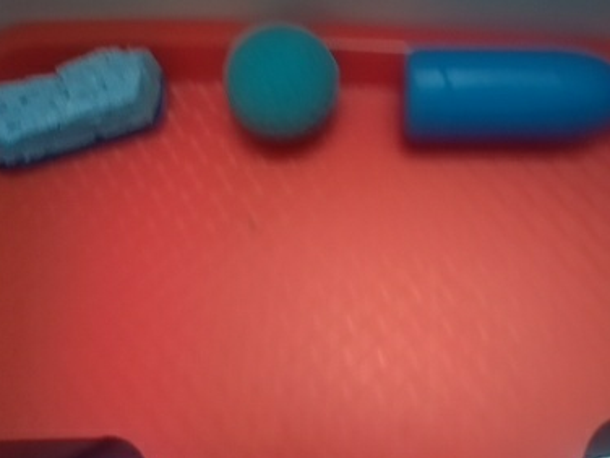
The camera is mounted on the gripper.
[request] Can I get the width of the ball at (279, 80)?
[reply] 1.6 inches
